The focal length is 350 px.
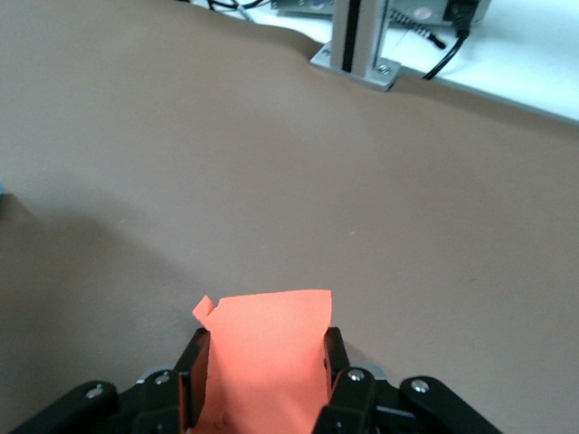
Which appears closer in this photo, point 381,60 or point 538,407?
point 538,407

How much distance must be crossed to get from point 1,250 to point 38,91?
181 millimetres

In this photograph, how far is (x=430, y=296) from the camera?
21.8cm

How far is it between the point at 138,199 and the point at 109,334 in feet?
0.333

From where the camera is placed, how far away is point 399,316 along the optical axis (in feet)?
0.694

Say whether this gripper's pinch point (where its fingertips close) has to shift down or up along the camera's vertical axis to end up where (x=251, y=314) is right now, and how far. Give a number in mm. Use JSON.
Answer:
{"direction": "up", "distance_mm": 19}

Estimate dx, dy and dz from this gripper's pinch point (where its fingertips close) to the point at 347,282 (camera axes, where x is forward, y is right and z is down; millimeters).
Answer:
(61, 47, -19)

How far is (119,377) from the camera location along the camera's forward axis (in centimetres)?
19.7

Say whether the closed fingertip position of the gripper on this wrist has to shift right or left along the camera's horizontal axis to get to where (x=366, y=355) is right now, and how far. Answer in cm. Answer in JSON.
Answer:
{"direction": "right", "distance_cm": 5.4}

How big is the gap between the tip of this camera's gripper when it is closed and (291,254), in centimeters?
8.1

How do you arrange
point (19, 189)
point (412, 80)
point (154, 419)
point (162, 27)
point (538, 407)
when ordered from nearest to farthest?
point (154, 419)
point (538, 407)
point (19, 189)
point (412, 80)
point (162, 27)

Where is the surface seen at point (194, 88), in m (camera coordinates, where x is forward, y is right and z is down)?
(0.335, -0.094, -0.125)

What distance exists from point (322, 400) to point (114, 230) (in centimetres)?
19.2

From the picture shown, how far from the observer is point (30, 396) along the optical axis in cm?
19.2

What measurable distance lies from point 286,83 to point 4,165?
9.96 inches

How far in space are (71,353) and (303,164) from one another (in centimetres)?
20.1

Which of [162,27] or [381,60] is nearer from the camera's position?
[381,60]

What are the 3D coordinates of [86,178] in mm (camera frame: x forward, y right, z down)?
(278, -164, -32)

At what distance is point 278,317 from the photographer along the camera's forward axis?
0.149m

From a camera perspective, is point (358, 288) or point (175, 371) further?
point (358, 288)

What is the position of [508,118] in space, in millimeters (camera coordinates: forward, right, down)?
(302, 189, -87)

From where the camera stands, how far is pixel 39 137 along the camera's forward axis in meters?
0.305

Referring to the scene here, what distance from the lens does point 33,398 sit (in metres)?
0.192

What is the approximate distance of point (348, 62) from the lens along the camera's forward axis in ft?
1.057

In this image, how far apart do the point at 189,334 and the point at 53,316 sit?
88 mm

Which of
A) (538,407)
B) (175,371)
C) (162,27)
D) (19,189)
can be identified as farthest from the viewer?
(162,27)

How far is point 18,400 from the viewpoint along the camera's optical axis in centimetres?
19.1
